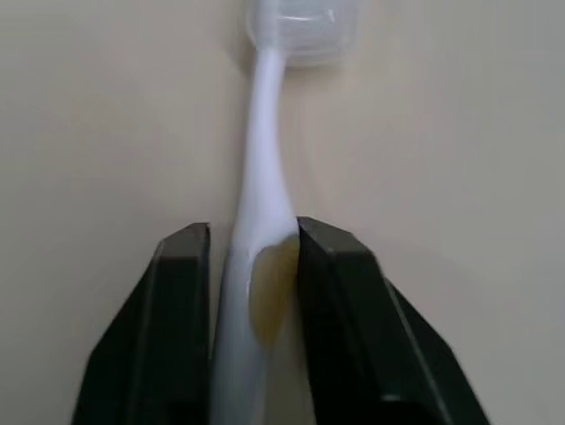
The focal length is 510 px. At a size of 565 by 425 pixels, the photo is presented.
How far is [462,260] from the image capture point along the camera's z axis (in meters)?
0.098

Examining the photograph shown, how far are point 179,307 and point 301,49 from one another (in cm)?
6.4

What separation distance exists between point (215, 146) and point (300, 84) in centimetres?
2.3

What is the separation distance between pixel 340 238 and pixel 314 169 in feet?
0.091

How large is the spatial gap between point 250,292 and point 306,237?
13 millimetres

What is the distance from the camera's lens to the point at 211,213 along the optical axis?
104mm

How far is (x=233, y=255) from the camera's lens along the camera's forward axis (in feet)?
0.286

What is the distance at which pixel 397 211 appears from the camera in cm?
10.3

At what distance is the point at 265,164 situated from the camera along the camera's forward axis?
3.78 inches

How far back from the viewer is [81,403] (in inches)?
2.32

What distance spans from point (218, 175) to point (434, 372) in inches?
2.36

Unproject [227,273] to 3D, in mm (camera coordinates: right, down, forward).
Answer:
(-10, 10, 87)

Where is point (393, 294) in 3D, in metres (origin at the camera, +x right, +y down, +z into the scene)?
(0.015, 0.011, 0.072)

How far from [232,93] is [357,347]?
0.068 m

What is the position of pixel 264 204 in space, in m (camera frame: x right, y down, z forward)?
(-0.003, -0.002, 0.090)

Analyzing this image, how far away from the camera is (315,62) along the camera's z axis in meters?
0.109

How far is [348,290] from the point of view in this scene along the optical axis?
70mm

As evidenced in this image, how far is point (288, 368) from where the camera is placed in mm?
85
